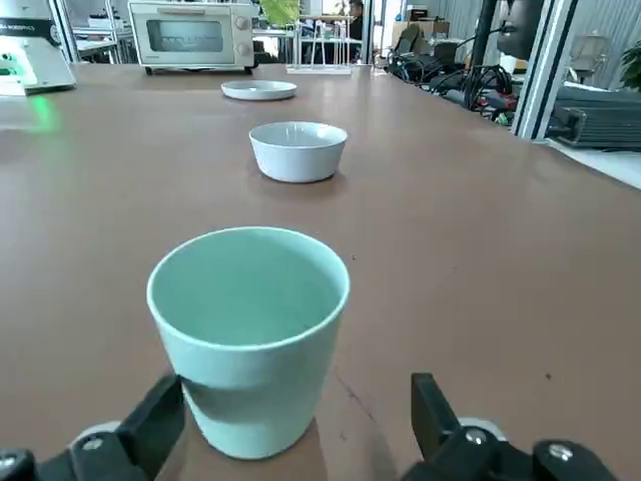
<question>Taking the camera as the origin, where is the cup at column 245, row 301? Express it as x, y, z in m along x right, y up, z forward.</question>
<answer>-0.037, -0.029, 0.190</answer>
